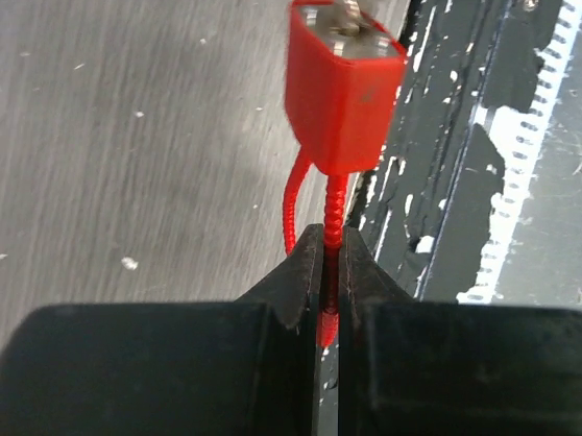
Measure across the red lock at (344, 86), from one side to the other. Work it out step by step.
True span: about 3.1 cm
Opposite edges: (340, 174), (348, 34)
Span in the image = sqrt((348 - 340)^2 + (174 - 34)^2) = 140 px
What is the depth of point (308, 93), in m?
0.09
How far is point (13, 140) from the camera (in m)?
0.19
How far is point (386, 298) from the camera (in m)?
0.08
